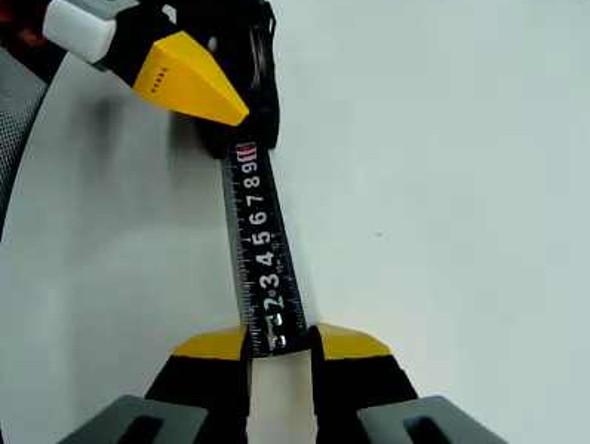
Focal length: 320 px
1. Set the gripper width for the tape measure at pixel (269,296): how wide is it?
approx. 2.3 cm
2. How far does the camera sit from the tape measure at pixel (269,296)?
approx. 12.0 cm
